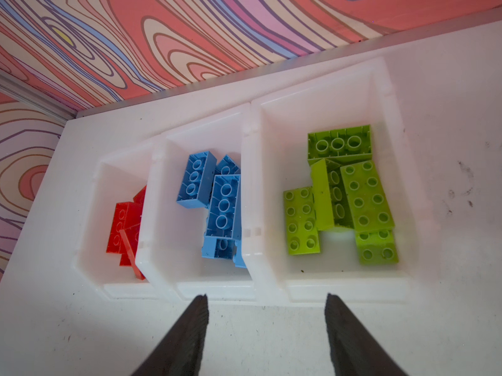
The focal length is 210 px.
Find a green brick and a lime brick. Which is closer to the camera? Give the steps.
Green brick: pixel (299, 204), depth ≈ 21.8 cm
Lime brick: pixel (370, 210), depth ≈ 18.8 cm
Depths: 18.8 < 21.8
Closer: lime brick
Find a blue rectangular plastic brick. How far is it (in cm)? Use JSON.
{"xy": [196, 185], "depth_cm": 24.8}
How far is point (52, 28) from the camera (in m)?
0.368
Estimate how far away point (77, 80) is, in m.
0.485
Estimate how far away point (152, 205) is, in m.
0.226
